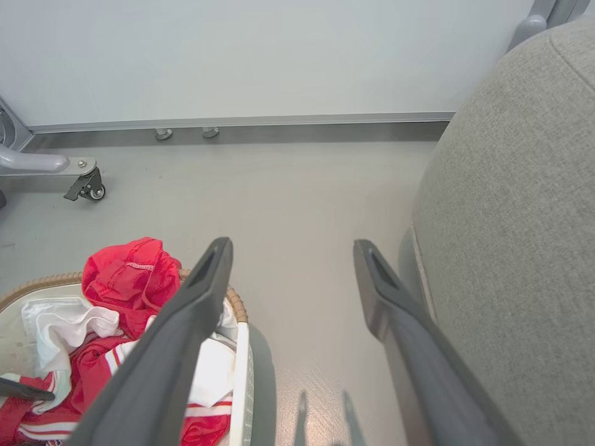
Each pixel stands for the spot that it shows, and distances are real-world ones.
How far from point [539, 48] is point [67, 46]?
Answer: The distance of point [67, 46] from point [539, 48] is about 0.652 m.
How far from point [563, 85] is point [62, 72]?
Answer: The distance of point [62, 72] from point [563, 85] is about 0.712 m.
How far from point [331, 182] is point [175, 379]?
Answer: The distance of point [175, 379] from point [331, 182] is about 0.533 m.
